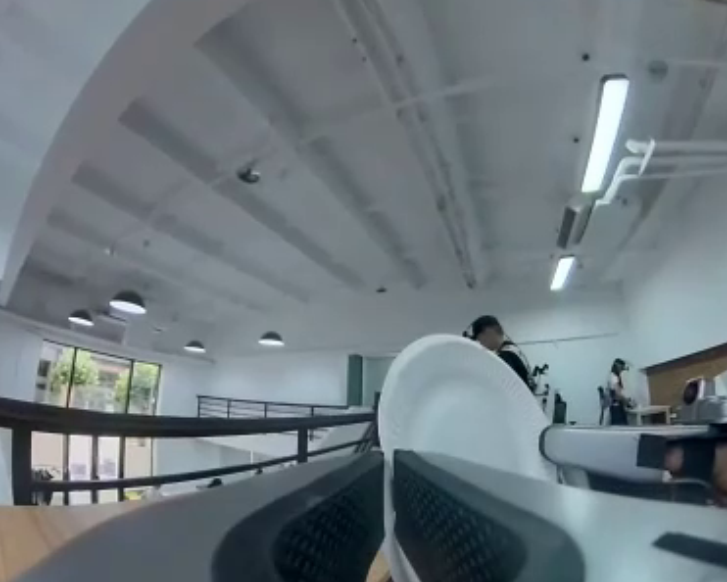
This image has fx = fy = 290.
Depth to the spot at (x=641, y=347), please. Use metres. Reply in plain English. Answer: The camera is 3.98 m from the spot at (x=641, y=347).
i need the depth for the spot at (x=586, y=108)
Use metres. Reply in plain English. Answer: Depth: 2.07 m.
What depth would a depth sensor at the camera report for the spot at (x=247, y=234), in metres? Reply in plain English. Answer: 4.92 m, roughly.
camera to the spot at (x=196, y=169) distance pls
Use metres. Reply in plain English. Answer: It's 3.37 m away.
Find the depth of the spot at (x=486, y=214). Use metres. Reply in plain English. Answer: It's about 3.87 m away.
Does the gap between the lens and the spot at (x=569, y=73) exceed 1 m? Return a boolean. Answer: True
Guess how far the spot at (x=590, y=410) is from the lens. Use metres. Reply in plain English. Answer: Roughly 4.43 m.
